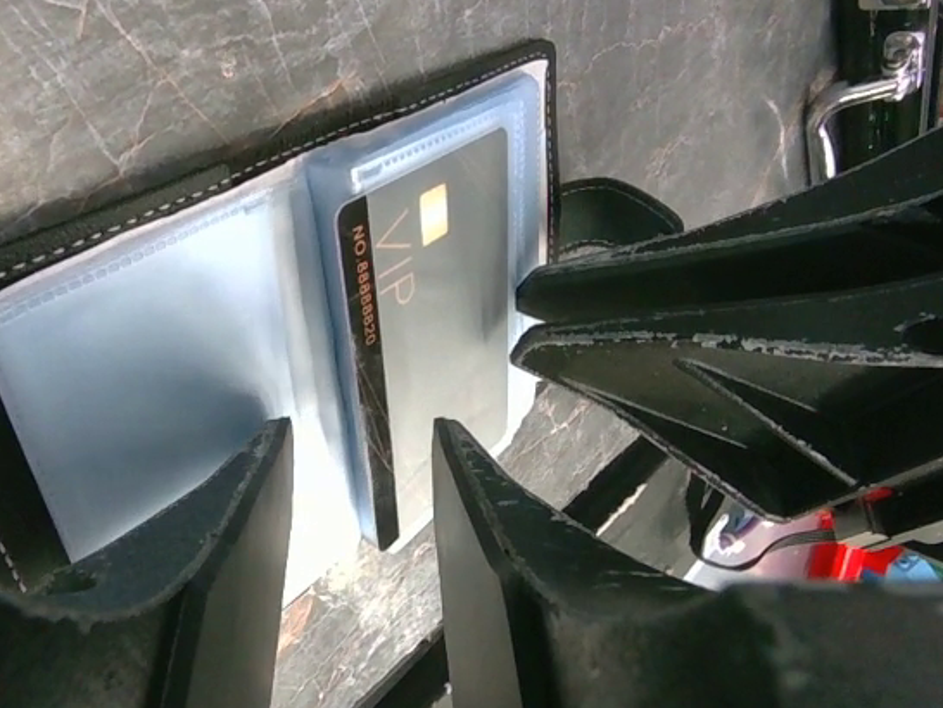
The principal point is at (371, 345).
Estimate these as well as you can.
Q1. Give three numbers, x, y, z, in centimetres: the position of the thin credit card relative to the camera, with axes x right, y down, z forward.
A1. (1.0, -2.3, 15.1)

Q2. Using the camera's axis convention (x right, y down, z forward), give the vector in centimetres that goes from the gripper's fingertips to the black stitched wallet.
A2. (-1.4, -2.9, -1.1)

